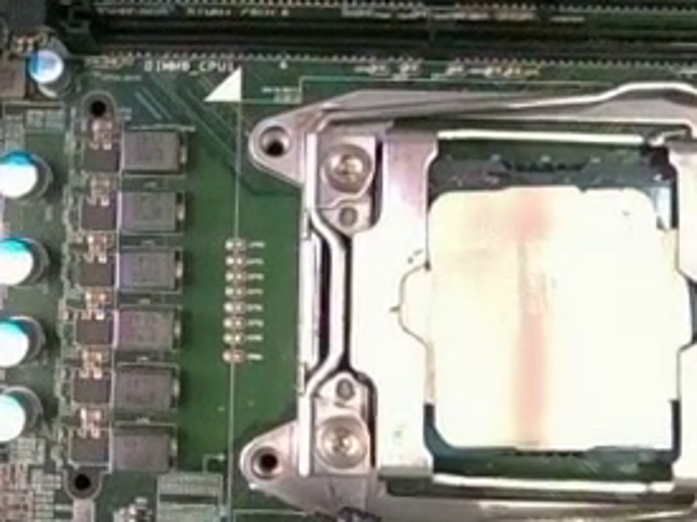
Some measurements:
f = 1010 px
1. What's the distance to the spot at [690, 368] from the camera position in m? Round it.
Approx. 0.18 metres.
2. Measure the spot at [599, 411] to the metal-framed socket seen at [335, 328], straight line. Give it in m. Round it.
Approx. 0.05 metres.
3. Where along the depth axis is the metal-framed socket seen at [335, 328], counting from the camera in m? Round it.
Approx. 0.17 metres.
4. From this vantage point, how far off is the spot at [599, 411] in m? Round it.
Approx. 0.17 metres.
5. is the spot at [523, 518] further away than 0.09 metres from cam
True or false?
True.
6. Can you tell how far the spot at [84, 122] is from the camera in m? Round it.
Approx. 0.18 metres.
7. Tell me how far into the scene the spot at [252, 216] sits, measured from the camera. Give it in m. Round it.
Approx. 0.18 metres.
